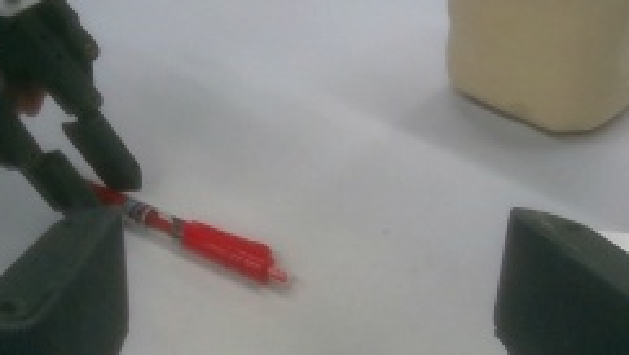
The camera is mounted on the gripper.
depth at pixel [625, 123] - 10.8 in
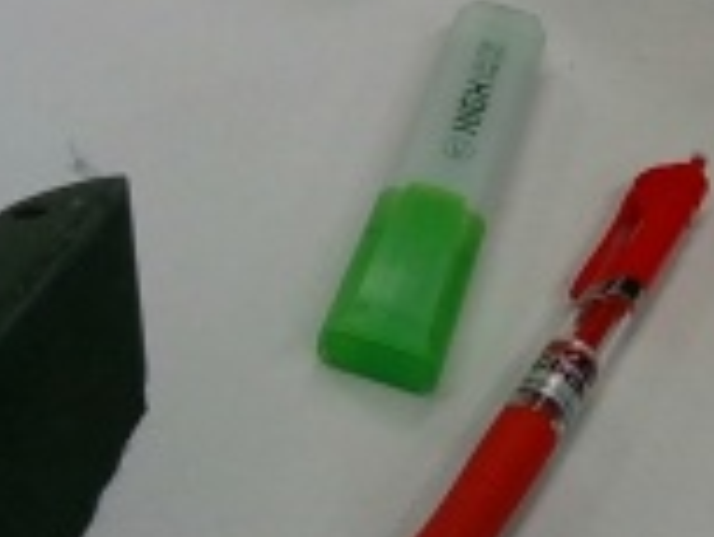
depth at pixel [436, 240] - 8.1 in
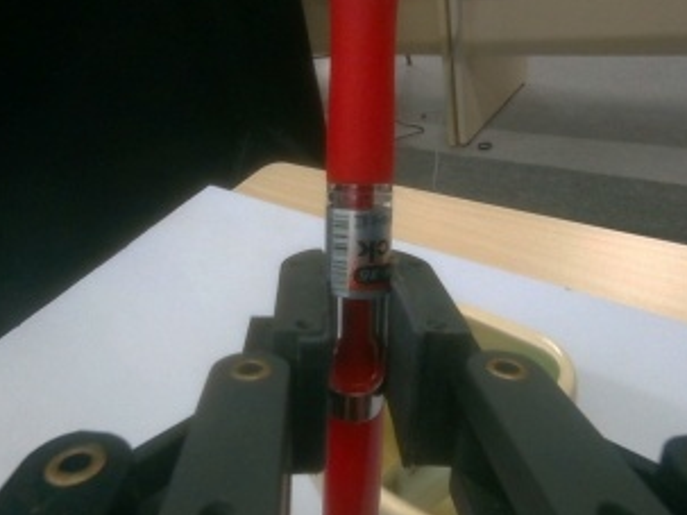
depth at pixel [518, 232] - 16.8 in
